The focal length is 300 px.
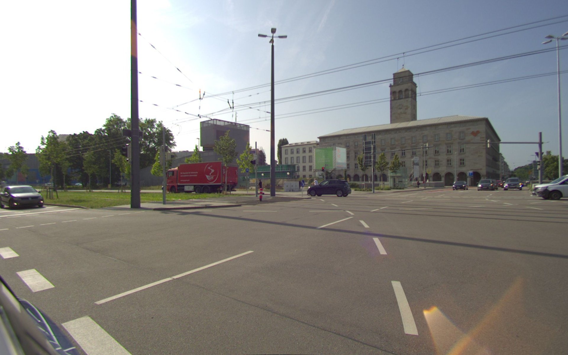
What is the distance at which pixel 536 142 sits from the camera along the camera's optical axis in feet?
103

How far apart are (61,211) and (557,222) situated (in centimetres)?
2216

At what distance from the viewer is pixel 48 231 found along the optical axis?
30.8ft

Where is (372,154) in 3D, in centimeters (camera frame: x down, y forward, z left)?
(-285, 3937, -1237)

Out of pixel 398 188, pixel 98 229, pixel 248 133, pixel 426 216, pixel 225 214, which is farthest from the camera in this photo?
pixel 248 133

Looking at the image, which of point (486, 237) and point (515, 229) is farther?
point (515, 229)

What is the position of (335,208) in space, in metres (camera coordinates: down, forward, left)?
(1.53, 14.56, -2.73)

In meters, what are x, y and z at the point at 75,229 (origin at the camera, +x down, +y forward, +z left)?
(1.69, 9.73, 6.71)

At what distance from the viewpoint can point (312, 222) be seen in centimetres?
991

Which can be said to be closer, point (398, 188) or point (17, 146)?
point (17, 146)

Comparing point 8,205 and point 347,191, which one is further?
point 347,191

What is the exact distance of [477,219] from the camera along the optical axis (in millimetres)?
9839

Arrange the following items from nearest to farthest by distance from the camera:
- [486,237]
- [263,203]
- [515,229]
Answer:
[486,237] → [515,229] → [263,203]

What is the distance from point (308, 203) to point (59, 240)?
1209 cm

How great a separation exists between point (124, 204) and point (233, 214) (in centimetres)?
1041

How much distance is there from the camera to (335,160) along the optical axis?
6434 cm

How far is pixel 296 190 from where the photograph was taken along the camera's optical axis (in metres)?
44.8

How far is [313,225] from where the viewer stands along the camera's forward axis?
9300 millimetres

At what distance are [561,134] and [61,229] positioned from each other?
3739 centimetres

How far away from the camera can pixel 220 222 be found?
10.0 meters

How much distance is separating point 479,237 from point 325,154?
175 ft

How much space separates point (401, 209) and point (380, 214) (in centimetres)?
265

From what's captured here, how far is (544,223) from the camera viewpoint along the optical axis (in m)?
8.74
